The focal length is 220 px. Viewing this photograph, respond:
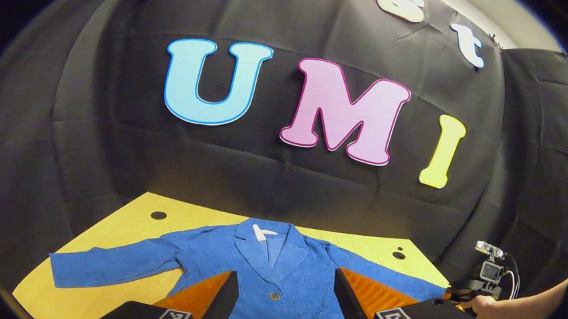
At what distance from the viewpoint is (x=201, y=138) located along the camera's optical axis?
567 millimetres

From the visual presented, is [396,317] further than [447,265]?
No

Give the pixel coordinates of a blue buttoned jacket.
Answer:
[273, 282]

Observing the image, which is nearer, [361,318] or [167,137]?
[361,318]

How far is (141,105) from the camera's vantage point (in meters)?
0.53

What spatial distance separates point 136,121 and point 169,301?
2.135 ft

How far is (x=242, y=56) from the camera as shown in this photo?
1.585 feet

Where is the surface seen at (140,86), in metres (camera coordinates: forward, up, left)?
(0.505, 0.262, 0.424)

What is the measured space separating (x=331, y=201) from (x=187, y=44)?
663 millimetres

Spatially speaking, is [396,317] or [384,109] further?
[384,109]

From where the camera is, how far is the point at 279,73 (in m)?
0.51

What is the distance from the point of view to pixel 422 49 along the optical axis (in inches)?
17.92

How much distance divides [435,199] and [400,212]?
133 mm

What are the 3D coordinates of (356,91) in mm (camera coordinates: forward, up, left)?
(505, 201, -184)

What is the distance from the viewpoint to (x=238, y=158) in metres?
0.58

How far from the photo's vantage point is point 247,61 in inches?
19.27

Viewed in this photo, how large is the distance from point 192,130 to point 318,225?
0.50 meters

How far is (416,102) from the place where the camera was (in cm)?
50.9

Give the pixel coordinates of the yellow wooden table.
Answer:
(120, 238)
